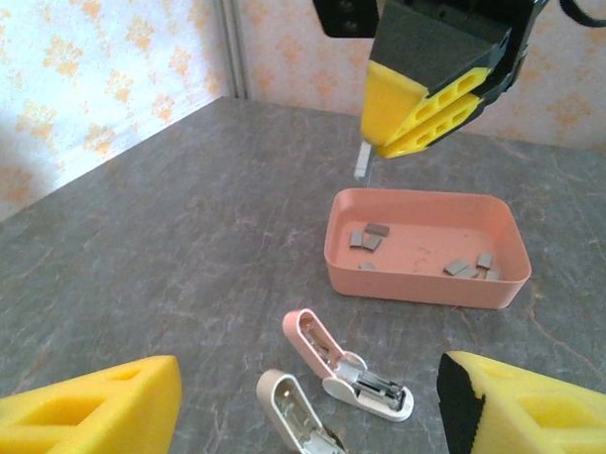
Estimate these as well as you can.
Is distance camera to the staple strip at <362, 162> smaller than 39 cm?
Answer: Yes
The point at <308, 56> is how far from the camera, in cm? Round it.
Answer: 76 cm
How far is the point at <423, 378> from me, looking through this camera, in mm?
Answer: 306 mm
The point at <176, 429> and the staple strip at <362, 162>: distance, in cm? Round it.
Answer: 24 cm
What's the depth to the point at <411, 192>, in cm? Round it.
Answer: 43 cm
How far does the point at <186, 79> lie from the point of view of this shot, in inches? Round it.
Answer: 29 in
